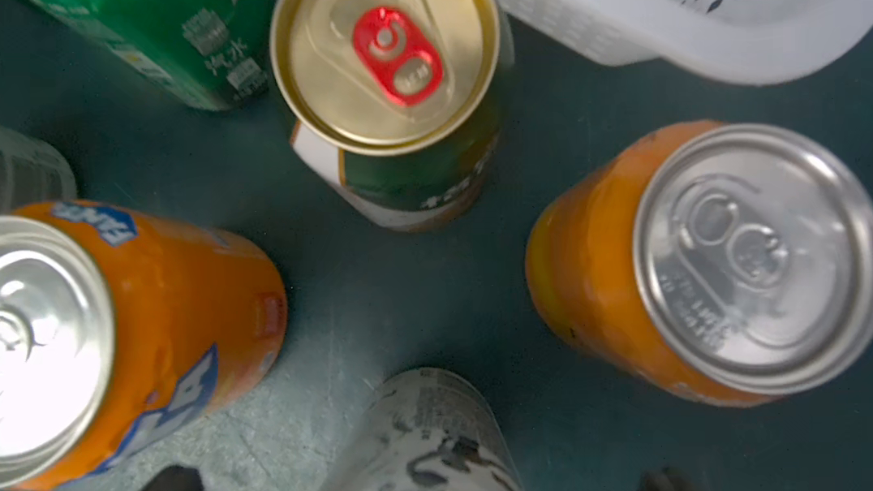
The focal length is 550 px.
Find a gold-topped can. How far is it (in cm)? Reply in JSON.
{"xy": [390, 37], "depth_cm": 12.7}
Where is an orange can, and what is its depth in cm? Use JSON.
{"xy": [704, 264], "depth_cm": 11.7}
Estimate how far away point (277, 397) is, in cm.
22.7
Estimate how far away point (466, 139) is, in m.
0.132
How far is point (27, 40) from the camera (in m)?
0.255
